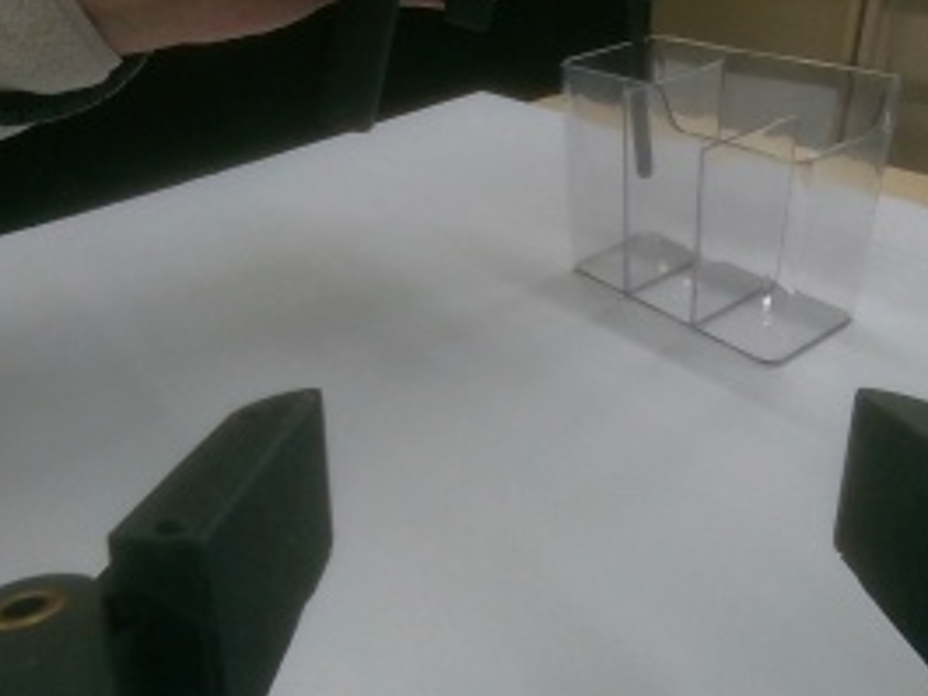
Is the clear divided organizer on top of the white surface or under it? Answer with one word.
On
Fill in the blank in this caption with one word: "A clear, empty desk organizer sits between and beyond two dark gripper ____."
fingers
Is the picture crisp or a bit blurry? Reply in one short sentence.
The picture is a bit blurry.
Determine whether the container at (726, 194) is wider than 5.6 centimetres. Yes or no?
yes
